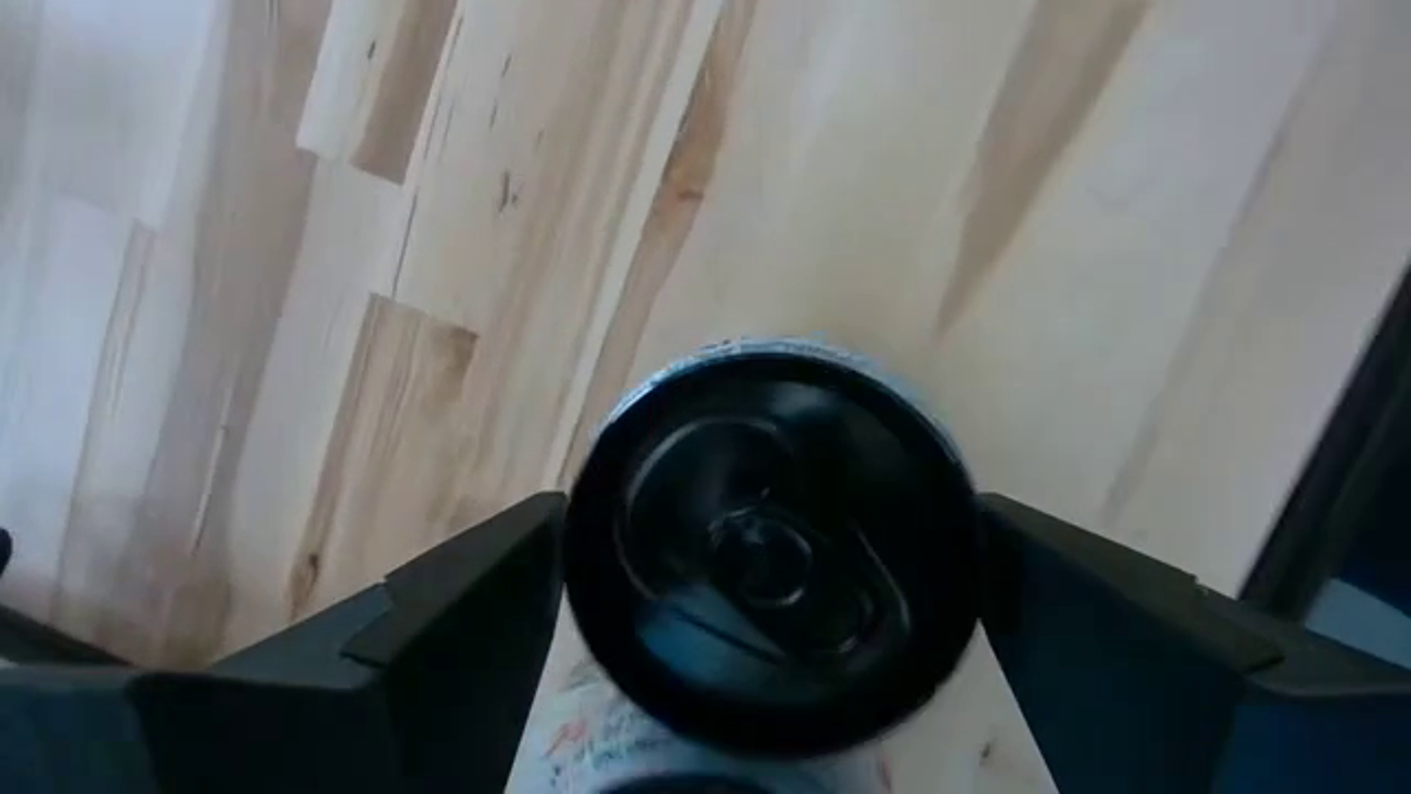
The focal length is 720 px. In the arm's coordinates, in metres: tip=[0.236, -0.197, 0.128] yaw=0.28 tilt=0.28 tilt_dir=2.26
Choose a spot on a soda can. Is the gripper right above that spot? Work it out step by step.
Soda can: pixel (768, 541)
Spot straight below the gripper: (776, 527)
Gap right in the picture ≈ -0.001 m
Gap up in the picture ≈ 0.000 m
Picture right, in the arm's axes = (cos(yaw), sin(yaw)) = (cos(0.28), sin(0.28)) = (0.961, 0.276)
Picture up, in the arm's axes = (-sin(yaw), cos(yaw)) = (-0.276, 0.961)
Move = gap right × picture right + gap up × picture up = -0.001 × (0.961, 0.276) + 0.000 × (-0.276, 0.961) = (-0.001, 0.000) m
Target = tip + move = (0.236, -0.197) + (-0.001, 0.000) = (0.235, -0.197) m
Length of the move = √((-0.001)² + 0.000²) = 0.001 m
Lined up (within 0.02 m)? 0.001 < 0.02, so yes
